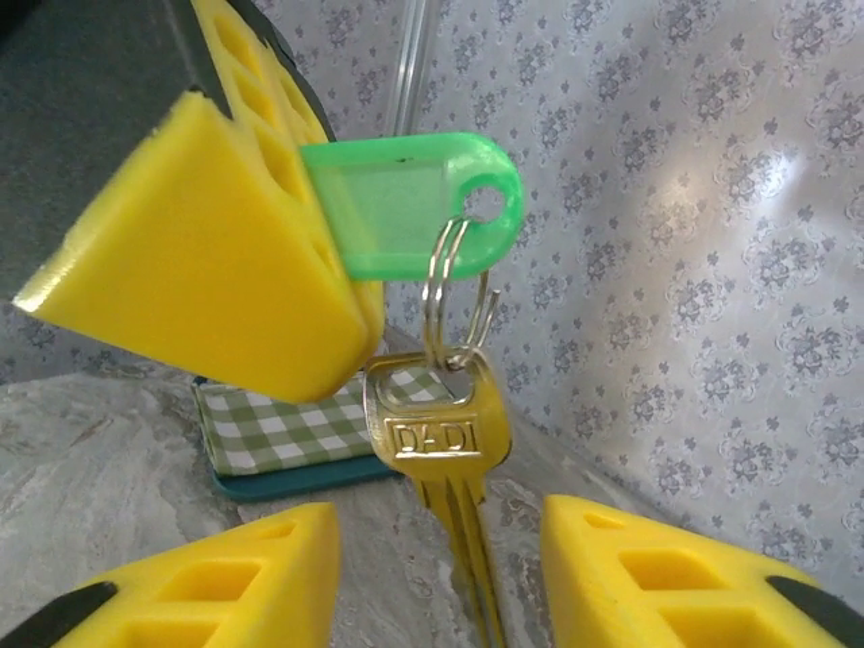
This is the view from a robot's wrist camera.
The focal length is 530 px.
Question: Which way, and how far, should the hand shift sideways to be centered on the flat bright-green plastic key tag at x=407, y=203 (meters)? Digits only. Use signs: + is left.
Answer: +0.005

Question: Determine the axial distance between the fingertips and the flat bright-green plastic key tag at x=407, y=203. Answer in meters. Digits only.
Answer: 0.009

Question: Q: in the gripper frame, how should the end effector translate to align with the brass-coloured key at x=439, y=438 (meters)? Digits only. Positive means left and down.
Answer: +0.000, -0.018

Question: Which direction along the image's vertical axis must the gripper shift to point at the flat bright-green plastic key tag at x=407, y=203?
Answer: up

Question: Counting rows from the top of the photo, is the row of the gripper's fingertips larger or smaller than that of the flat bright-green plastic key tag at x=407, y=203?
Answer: larger

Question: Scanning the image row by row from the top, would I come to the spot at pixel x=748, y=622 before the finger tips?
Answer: no

